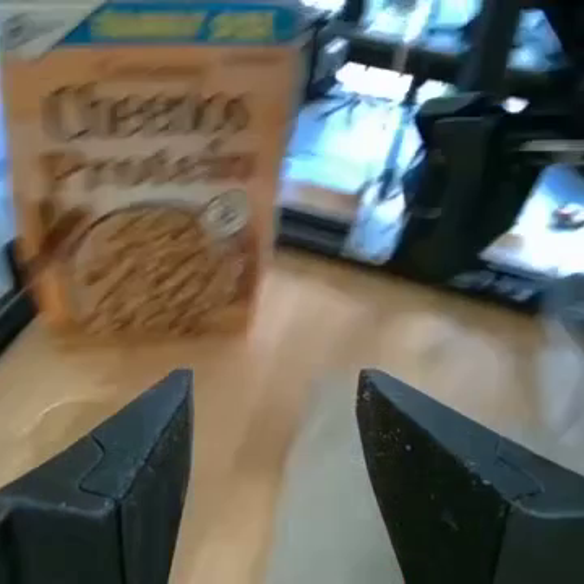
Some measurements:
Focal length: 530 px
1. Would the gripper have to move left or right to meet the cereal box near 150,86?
Left.
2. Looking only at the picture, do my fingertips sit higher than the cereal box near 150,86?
No.
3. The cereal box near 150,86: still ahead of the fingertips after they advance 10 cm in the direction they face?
Yes.
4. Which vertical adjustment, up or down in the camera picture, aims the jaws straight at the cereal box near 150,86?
Up.
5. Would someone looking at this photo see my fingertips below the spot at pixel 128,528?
No.
